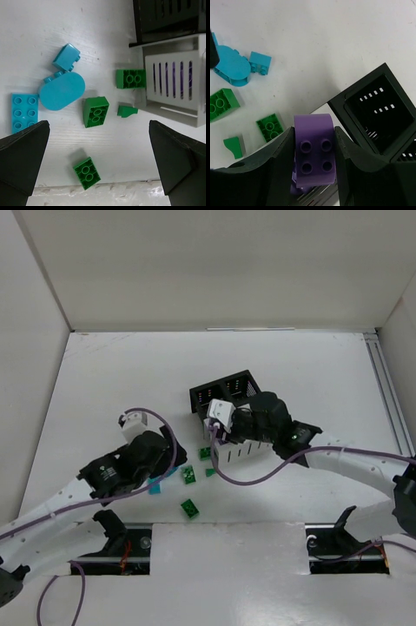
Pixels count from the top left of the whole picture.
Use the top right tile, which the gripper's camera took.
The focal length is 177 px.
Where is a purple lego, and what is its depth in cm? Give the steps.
Pixel: (314, 154)
Endpoints: (311, 114), (314, 186)
Span in pixels = sqrt((314 - 311)^2 + (186 - 114)^2) = 72 px
Actual span ≈ 5.8 cm
Depth = focal length * actual span / span in pixels = 177 * 5.8 / 72 = 14.3 cm
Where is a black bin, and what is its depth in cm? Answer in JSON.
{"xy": [380, 73], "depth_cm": 23.1}
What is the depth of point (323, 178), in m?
0.138
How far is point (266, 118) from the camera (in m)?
0.272
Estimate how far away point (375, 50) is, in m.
0.421
